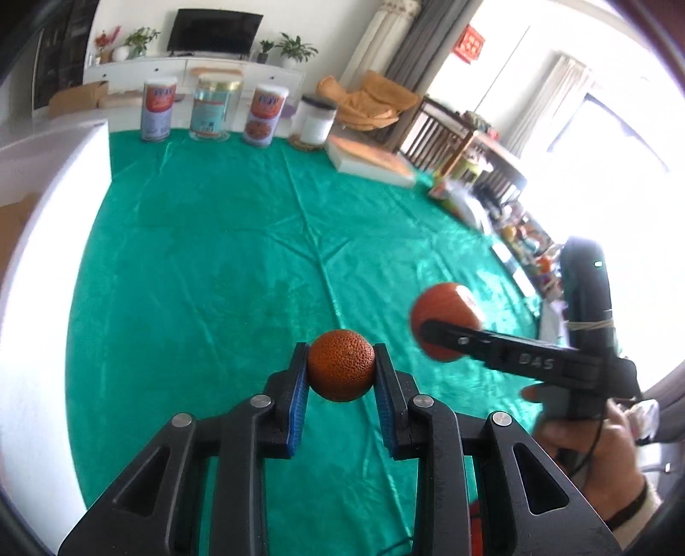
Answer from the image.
<question>Pick the nearer of the point at 536,264 and the point at 379,136.</question>
<answer>The point at 536,264</answer>
<question>Pick the nearer of the point at 174,152 and the point at 558,332.</question>
<answer>The point at 174,152</answer>
<question>Pick the nearer of the point at 131,182 and the point at 500,237.</question>
<answer>The point at 131,182</answer>
